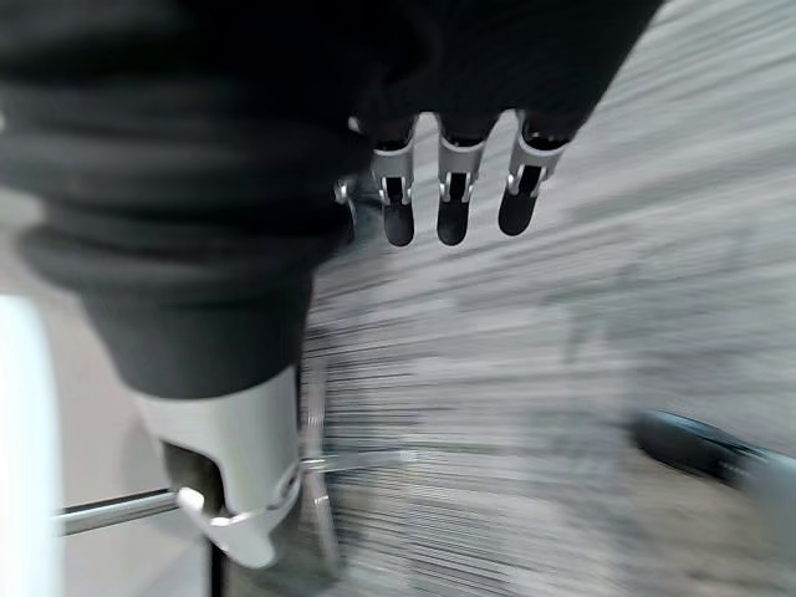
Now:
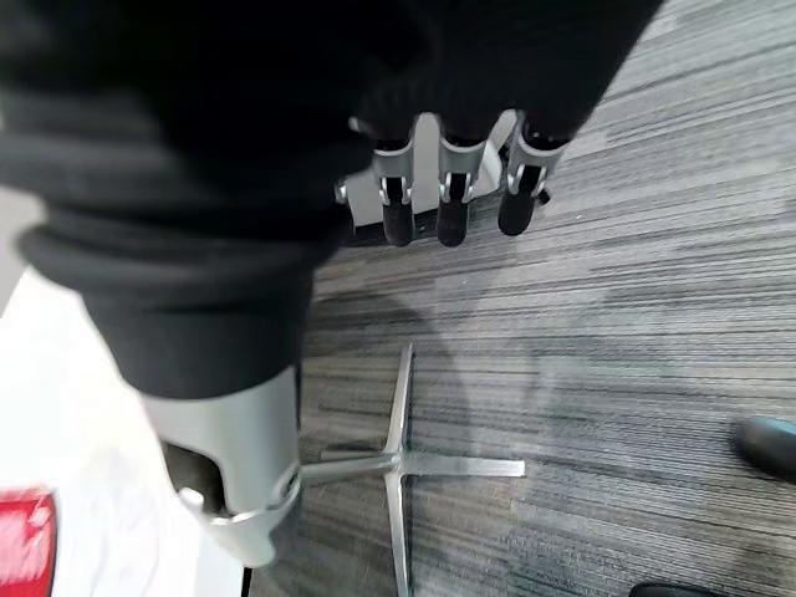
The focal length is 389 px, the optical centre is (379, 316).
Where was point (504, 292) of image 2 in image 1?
[386, 307]
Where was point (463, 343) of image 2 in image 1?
[361, 354]
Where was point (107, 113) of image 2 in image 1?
on the gripper
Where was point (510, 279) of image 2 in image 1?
[390, 295]
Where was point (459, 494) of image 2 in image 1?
[367, 483]
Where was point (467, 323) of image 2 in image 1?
[362, 337]
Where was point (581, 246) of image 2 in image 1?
[437, 261]
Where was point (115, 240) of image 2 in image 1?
on the gripper
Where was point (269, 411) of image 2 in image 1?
on the gripper
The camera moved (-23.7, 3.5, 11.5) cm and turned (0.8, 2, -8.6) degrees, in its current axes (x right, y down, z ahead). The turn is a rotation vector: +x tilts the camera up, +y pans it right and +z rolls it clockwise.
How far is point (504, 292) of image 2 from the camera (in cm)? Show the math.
Same point in image 1: (386, 307)
Lens distortion: small
Without the rotation = (386, 307) rotated by (-0.8, -2, 8.6) degrees = (373, 313)
Shift in x = 373 - 504 = -131 px
Pixels from centre = 373 - 379 = -6 px
Depth = (focal length × move right - pixels from centre × move ahead) / shift = (389 × (-23.7) - (-6) × 11.5) / (-131) = (-9219.3 - (-69)) / (-131) = -9150.3 / (-131) = 69.8 cm
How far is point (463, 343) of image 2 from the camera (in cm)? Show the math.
Same point in image 1: (361, 354)
Lens distortion: small
Without the rotation = (361, 354) rotated by (-0.8, -2, 8.6) degrees = (341, 355)
Shift in x = 341 - 463 = -122 px
Pixels from centre = 341 - 379 = -38 px
Depth = (focal length × move right - pixels from centre × move ahead) / shift = (389 × (-23.7) - (-38) × 11.5) / (-122) = (-9219.3 - (-437)) / (-122) = -8782.3 / (-122) = 72.0 cm
